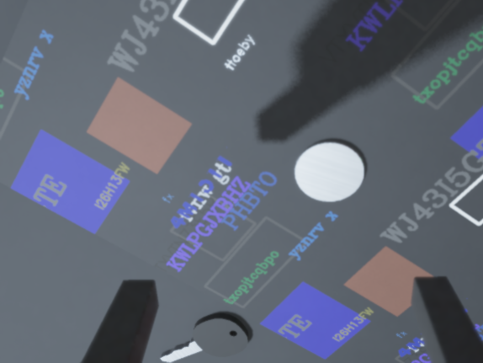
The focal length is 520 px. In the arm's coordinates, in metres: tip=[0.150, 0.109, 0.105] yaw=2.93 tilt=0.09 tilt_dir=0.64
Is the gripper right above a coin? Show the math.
Coin: at (329, 171)
Spot straight below the gripper: (290, 191)
Offset right in the image ≈ 0.015 m
Offset up in the image ≈ 0.010 m
Image right, in the arm's axes = (cos(yaw), sin(yaw)) = (cos(2.93), sin(2.93)) = (-0.978, 0.210)
Image up, in the arm's axes = (-sin(yaw), cos(yaw)) = (-0.210, -0.978)
Move = offset right × image right + offset up × image up = 0.015 × (-0.978, 0.210) + 0.010 × (-0.210, -0.978) = (-0.017, -0.007) m
Goal = tip + move = (0.150, 0.109) + (-0.017, -0.007) = (0.133, 0.102) m
Distance to move = √((-0.017)² + (-0.007)²) = 0.018 m
Lined up (within 0.02 m)? 0.018 < 0.02, so yes
